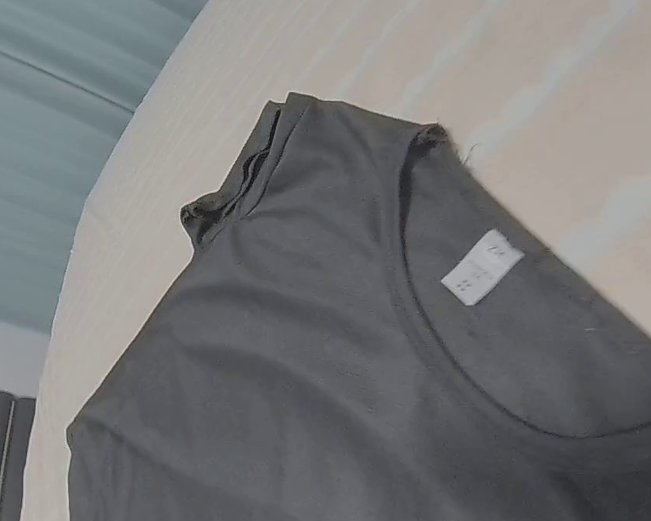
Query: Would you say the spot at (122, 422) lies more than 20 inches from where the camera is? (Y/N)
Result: N
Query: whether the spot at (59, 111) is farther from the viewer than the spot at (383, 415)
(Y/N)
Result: Y
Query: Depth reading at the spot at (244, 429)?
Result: 9.4 inches
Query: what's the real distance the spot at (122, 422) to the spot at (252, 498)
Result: 9.7 inches
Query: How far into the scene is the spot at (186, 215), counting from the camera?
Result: 14.8 inches
